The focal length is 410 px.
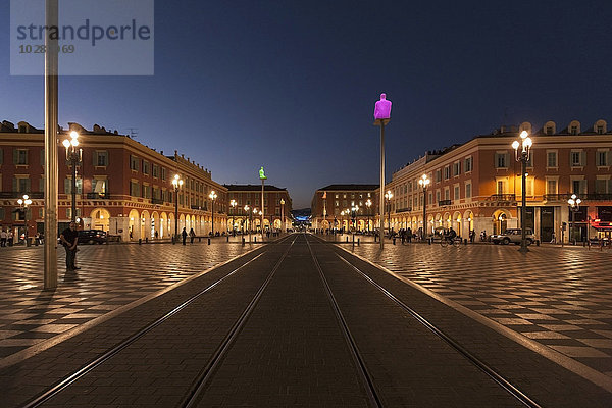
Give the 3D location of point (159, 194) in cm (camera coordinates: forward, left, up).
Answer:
(5553, 1994, 132)

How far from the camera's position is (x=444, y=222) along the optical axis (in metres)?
57.3

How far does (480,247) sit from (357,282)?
26392 millimetres

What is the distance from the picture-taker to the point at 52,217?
11.0m

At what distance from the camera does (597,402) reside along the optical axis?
4.10 m

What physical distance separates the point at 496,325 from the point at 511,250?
2692 centimetres

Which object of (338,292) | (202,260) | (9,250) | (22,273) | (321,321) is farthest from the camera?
(9,250)

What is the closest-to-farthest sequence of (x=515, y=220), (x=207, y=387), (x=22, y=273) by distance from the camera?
(x=207, y=387) → (x=22, y=273) → (x=515, y=220)

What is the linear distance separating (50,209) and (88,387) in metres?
8.04

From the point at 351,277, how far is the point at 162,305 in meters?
7.00

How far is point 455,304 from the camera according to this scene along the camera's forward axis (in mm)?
9242

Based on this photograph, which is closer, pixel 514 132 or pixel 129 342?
pixel 129 342

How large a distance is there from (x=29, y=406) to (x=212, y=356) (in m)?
2.08

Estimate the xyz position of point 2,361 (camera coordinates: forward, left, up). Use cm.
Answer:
(533, 397, -206)

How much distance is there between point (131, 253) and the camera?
2645cm

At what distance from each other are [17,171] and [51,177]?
138 ft

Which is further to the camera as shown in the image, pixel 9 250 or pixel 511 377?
pixel 9 250

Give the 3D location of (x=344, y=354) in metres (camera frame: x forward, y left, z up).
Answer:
(5.62, -0.53, -2.08)

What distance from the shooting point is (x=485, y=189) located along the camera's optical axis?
46125 millimetres

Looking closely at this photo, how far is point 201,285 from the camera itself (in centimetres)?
1233

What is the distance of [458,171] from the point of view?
52062mm

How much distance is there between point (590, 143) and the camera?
152ft

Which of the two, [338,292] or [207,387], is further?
[338,292]
